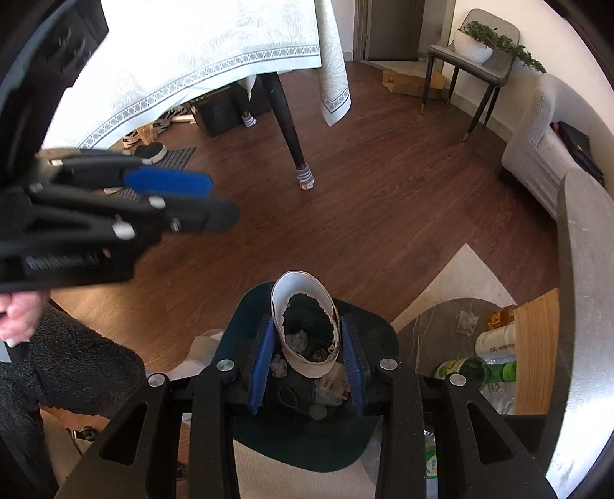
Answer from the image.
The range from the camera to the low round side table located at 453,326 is 406mm.
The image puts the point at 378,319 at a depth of 282mm.
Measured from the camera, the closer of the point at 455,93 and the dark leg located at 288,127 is the dark leg located at 288,127.
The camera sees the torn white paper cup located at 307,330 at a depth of 520mm.
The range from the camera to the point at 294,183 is 777mm.
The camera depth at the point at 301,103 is 1073mm.
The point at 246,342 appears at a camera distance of 94mm.
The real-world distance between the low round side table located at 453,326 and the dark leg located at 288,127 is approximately 622mm.
